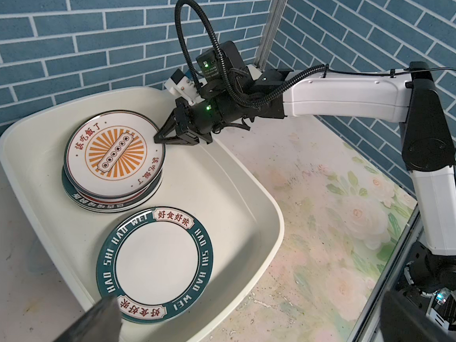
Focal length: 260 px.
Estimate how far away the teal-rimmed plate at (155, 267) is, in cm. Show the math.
True size ≈ 17.9 cm
Opposite edges: (119, 224), (193, 304)
Size in pixels = sqrt((193 - 119)^2 + (304 - 224)^2) = 109 px
Distance = focal length * true size / size in pixels = 260 * 17.9 / 109 = 42.7 cm
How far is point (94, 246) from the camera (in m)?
0.45
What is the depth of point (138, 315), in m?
0.39
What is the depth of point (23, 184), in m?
0.42
